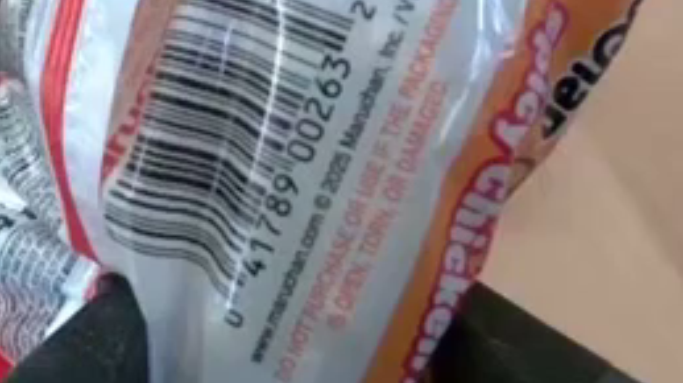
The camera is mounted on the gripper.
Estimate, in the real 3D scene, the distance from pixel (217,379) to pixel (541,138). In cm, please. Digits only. 4.0
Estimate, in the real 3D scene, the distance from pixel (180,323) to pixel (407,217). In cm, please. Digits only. 2.6
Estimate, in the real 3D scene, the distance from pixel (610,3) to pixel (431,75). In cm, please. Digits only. 1.9
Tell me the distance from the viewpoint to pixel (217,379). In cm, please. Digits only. 8.8
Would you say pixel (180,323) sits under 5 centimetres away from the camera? nope
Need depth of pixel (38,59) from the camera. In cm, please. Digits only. 9.8
